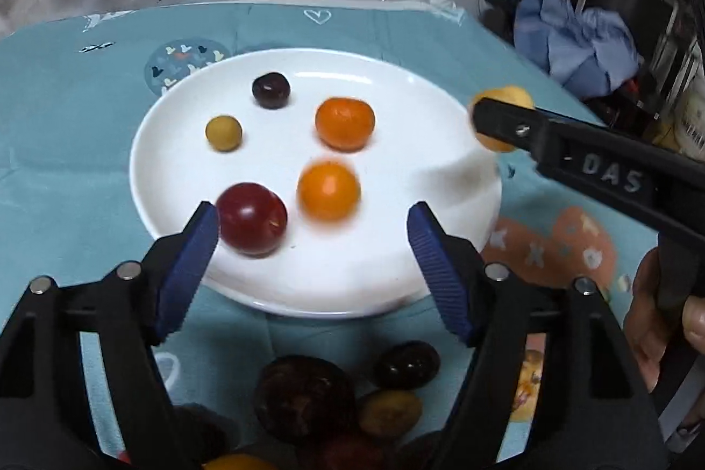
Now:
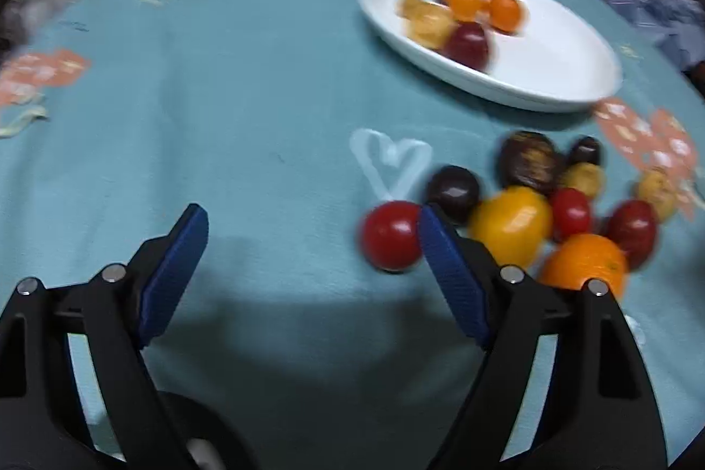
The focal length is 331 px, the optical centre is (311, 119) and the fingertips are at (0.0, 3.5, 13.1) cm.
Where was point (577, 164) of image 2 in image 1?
[377, 396]
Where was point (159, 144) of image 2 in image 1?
out of view
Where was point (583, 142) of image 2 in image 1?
[396, 354]
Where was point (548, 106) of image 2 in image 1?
[348, 311]
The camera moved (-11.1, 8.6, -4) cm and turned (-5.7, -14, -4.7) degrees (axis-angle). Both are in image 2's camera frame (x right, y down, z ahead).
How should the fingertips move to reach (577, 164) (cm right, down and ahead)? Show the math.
Match in image 1: (377, 396)
Lens distortion: too large to triangulate
Estimated depth ≈ 14.6 cm
Right of the camera ≈ 15.6 cm
Down from the camera ≈ 2.7 cm
From the fingertips = (right, down, depth) − fingertips = (15.6, 2.7, 14.6) − (0.0, 3.5, 13.1) = (15.6, -0.8, 1.5) cm
Between the fingers? no
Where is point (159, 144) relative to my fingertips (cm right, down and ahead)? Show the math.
Match in image 1: out of view, so can't triangulate
Estimated depth ≈ 18.2 cm
Right of the camera ≈ -9.1 cm
Down from the camera ≈ 1.5 cm
From the fingertips = (right, down, depth) − fingertips = (-9.1, 1.5, 18.2) − (0.0, 3.5, 13.1) = (-9.1, -2.0, 5.1) cm
Between the fingers? no
